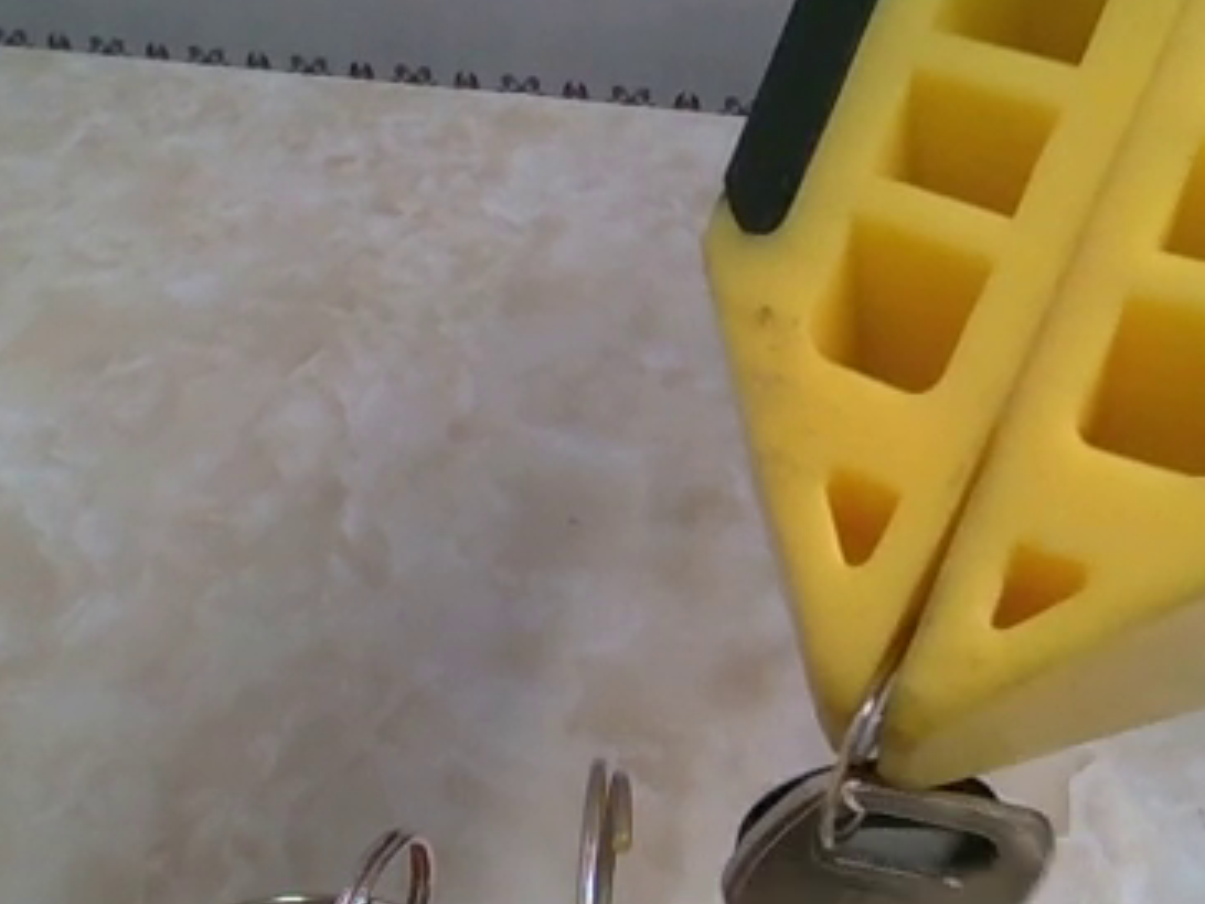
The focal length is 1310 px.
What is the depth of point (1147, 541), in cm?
8.1
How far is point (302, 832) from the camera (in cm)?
32.4
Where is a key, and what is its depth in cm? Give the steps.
Pixel: (935, 869)
Edge pixels: (736, 852), (1028, 896)
Size in the image = √((1028 - 736)² + (896 - 852)²) = 295 px
Real size ≈ 2.8 cm
Depth = focal length · real size / size in the image = 1310 · 2.8 / 295 = 12.4 cm
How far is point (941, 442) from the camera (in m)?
0.087
